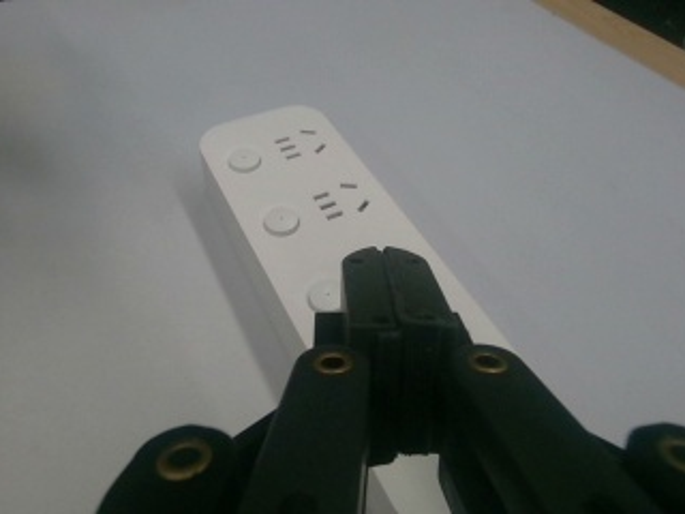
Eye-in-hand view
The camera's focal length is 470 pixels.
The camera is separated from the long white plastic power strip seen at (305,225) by 7.8 inches.
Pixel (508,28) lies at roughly 14.9 inches from the camera.
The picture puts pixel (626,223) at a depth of 10.2 inches.
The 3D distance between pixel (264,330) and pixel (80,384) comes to 3.0 inches.
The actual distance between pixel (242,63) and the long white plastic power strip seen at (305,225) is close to 7.3 inches.
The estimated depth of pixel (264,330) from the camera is 8.0 inches.
